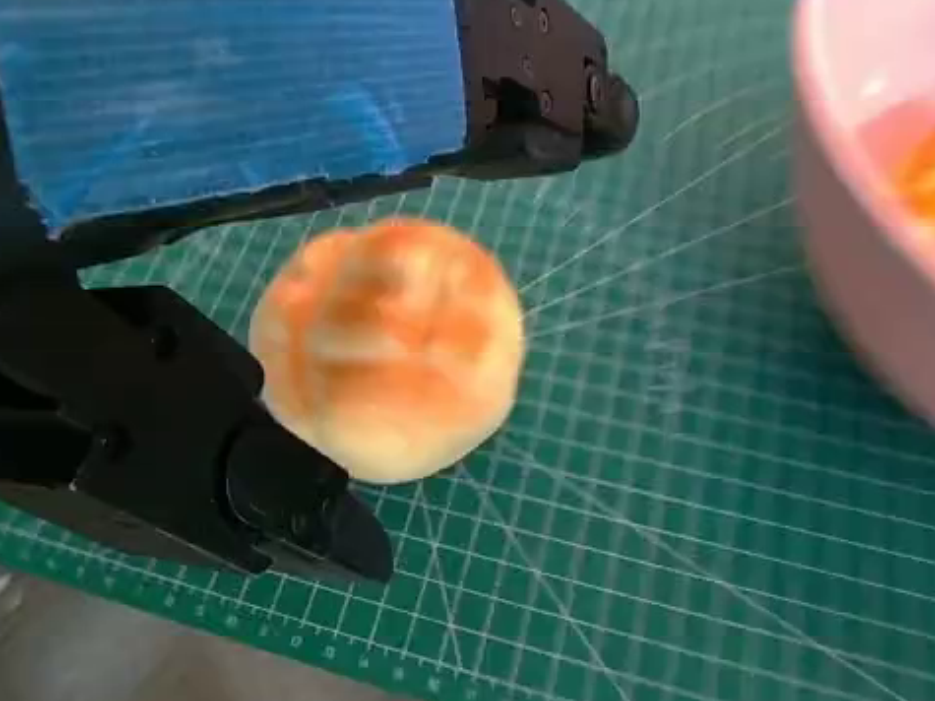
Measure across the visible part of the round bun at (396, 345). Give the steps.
Actual size ≈ 7.8 cm
Opposite edges: (284, 264), (503, 424)
Apparent size = √((503 - 284)² + (424 - 264)²) = 271 px
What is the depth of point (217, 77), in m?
0.059
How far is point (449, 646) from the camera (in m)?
0.202
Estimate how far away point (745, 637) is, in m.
0.199
